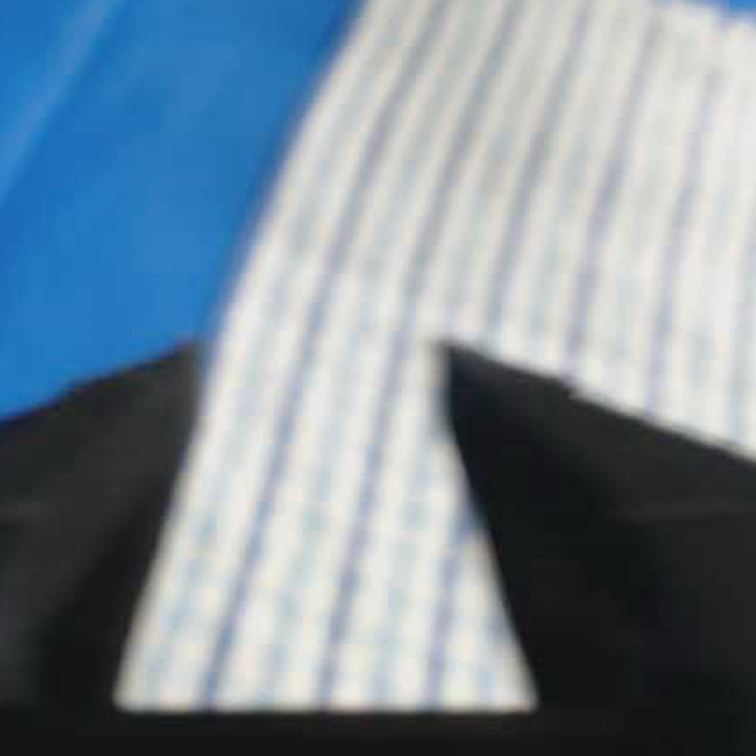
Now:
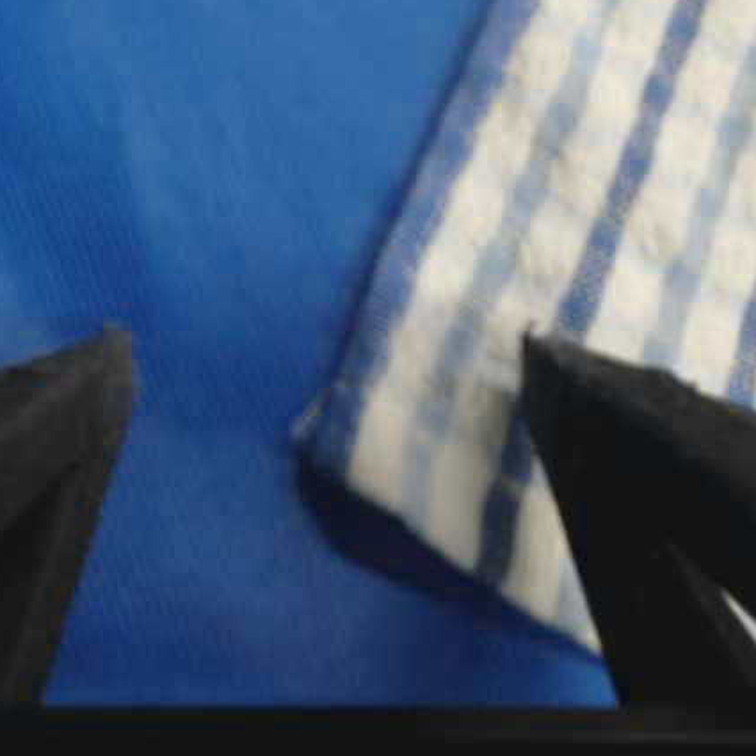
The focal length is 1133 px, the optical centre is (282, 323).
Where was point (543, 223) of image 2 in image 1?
[203, 598]
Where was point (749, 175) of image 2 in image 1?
[321, 554]
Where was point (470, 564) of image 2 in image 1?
out of view
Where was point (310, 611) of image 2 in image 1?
out of view
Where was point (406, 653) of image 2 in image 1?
out of view
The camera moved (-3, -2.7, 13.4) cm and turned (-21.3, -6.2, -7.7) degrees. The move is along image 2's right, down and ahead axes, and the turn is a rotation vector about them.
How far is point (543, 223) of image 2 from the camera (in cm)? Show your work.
In image 1: (203, 598)
Lens distortion: small
With the camera's turn undone = (203, 598) rotated by (21.3, 6.2, 7.7) degrees = (320, 167)
Parallax in x = 320 - 543 = -223 px
Pixels from centre = 320 - 282 = 38 px
Depth = (focal length * move right - pixels from centre * move ahead) / parallax = (1133 * (-3) - 38 * 13.4) / (-223) = (-3399 - 509.2) / (-223) = -3908.2 / (-223) = 17.5 cm
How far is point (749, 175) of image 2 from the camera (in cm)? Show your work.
In image 1: (321, 554)
Lens distortion: small
With the camera's turn undone = (321, 554) rotated by (21.3, 6.2, 7.7) degrees = (442, 140)
Parallax in x = 442 - 749 = -307 px
Pixels from centre = 442 - 282 = 160 px
Depth = (focal length * move right - pixels from centre * move ahead) / parallax = (1133 * (-3) - 160 * 13.4) / (-307) = (-3399 - 2144) / (-307) = -5543 / (-307) = 18.1 cm
